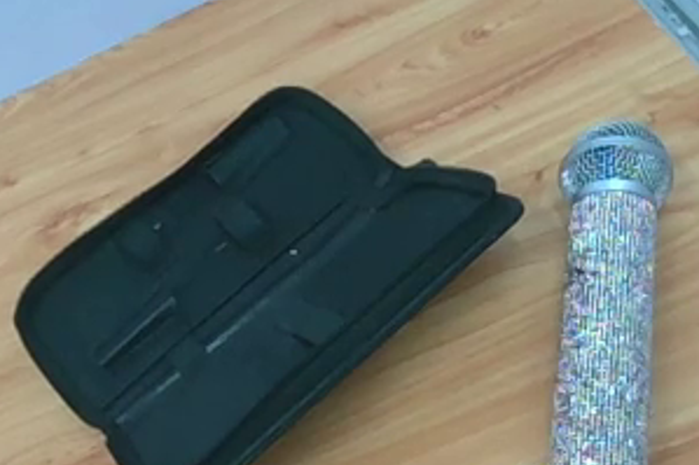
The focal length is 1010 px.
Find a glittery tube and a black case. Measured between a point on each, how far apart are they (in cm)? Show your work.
Glittery tube: pixel (613, 218), depth ~ 44.6 cm
Black case: pixel (213, 304), depth ~ 53.8 cm
Difference in the image plane ~ 18.4 cm
Depth difference = 53.8 - 44.6 = 9.2 cm
Straight-line distance = sqrt(difference in the image plane**2 + depth difference**2) = sqrt(18.4**2 + 9.2**2) = 20.6 cm
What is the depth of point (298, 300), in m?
0.507
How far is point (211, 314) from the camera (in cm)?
53.5
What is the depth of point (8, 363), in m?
0.581
